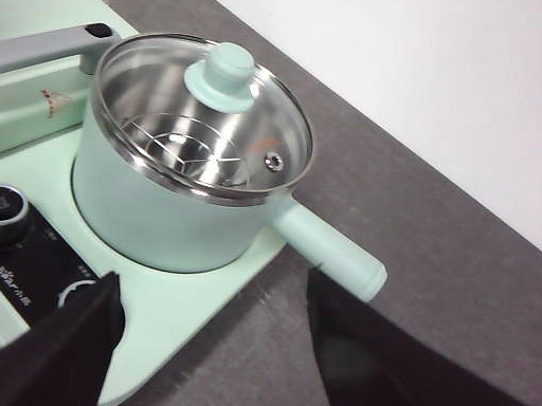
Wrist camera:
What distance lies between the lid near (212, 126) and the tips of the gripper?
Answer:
243 mm
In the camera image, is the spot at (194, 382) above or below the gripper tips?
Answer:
below
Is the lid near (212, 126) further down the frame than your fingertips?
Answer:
no
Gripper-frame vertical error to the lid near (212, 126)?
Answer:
down 25 mm
